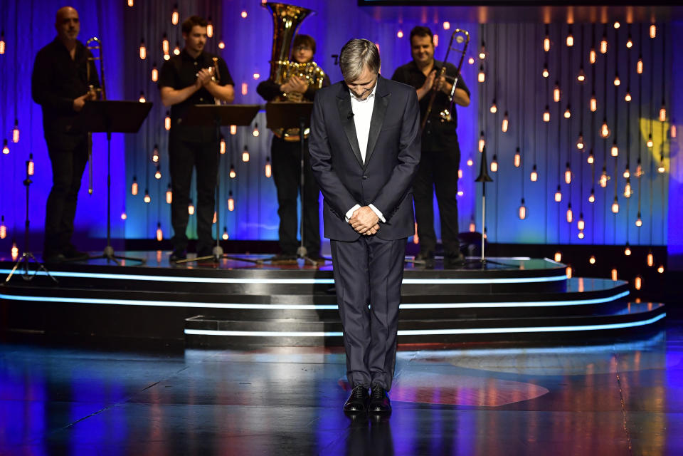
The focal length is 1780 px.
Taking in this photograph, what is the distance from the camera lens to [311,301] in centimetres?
1169

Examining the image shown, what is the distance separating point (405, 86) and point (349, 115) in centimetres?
30

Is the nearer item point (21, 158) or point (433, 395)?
point (433, 395)

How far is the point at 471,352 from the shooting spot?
10.8 metres

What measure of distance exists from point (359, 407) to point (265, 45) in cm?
1244

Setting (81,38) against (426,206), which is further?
(81,38)

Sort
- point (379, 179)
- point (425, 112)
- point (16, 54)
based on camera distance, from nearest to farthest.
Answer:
point (379, 179)
point (425, 112)
point (16, 54)

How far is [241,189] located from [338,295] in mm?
12086

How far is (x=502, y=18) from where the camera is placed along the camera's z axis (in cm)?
1825

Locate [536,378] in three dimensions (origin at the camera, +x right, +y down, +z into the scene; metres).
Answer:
(1.00, 0.77, 9.16)

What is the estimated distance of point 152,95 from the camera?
19672 millimetres

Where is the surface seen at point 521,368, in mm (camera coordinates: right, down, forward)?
(986, 768, 9742)

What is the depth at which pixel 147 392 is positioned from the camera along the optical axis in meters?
8.43

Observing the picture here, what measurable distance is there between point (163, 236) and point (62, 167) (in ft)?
22.4

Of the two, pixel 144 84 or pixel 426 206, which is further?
pixel 144 84

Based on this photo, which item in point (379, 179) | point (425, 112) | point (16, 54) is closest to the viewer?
point (379, 179)

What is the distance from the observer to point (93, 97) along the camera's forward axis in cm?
1284

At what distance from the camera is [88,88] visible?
13219mm

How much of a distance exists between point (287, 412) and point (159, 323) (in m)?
4.32

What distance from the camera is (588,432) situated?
691 centimetres

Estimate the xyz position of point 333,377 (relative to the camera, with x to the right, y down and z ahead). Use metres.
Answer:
(-0.04, 0.77, 9.10)

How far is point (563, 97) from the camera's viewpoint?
19.0 meters

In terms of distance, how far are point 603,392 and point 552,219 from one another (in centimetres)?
1069
